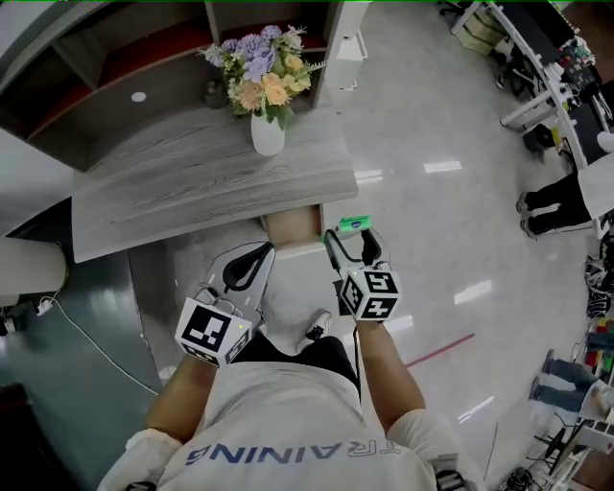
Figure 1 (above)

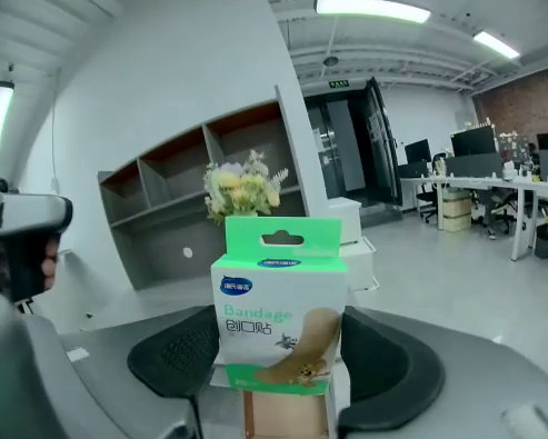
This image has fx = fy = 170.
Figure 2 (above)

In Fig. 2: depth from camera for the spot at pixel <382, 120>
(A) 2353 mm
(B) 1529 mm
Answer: (A) 2353 mm
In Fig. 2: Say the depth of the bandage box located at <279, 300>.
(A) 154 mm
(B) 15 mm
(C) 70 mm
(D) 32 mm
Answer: (C) 70 mm
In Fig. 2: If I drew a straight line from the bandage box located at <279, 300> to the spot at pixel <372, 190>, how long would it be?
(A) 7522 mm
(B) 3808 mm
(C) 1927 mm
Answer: (B) 3808 mm
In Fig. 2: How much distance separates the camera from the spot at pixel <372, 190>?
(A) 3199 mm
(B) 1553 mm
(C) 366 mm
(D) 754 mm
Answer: (A) 3199 mm
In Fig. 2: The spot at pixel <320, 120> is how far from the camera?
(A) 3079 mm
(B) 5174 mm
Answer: (A) 3079 mm
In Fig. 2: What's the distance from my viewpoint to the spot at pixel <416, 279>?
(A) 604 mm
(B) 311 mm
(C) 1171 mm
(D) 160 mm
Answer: (C) 1171 mm
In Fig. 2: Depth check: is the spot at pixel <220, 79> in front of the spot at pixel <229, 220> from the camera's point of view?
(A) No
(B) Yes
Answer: (A) No
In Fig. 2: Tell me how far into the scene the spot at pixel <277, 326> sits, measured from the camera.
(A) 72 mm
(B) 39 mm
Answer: (A) 72 mm
